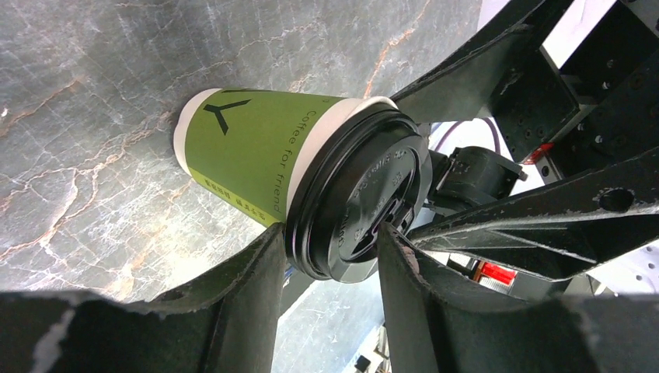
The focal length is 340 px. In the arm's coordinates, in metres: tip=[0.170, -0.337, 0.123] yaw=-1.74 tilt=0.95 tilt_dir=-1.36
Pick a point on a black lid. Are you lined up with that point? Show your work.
Black lid: at (364, 186)
Spot straight below the gripper: (330, 229)
Error right in the picture ≈ 0.006 m
Error up in the picture ≈ 0.024 m
Picture right, in the arm's axes = (cos(yaw), sin(yaw)) = (cos(-1.74), sin(-1.74)) = (-0.168, -0.986)
Picture up, in the arm's axes = (-sin(yaw), cos(yaw)) = (0.986, -0.168)
Move = error right * picture right + error up * picture up = 0.006 * (-0.168, -0.986) + 0.024 * (0.986, -0.168) = (0.023, -0.010) m
Target = tip + move = (0.170, -0.337) + (0.023, -0.010) = (0.193, -0.347) m
Distance to move = sqrt(0.023^2 + (-0.010)^2) = 0.025 m
Lined up (within 0.02 m)? 0.025 >= 0.02, so no
